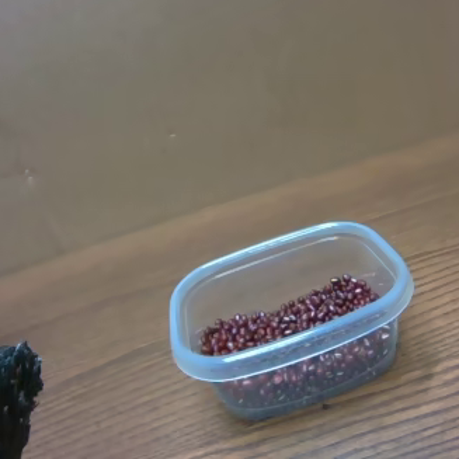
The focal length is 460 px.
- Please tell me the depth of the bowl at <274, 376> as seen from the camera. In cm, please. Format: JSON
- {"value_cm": 27.4}
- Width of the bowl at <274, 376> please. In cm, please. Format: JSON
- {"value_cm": 15.2}
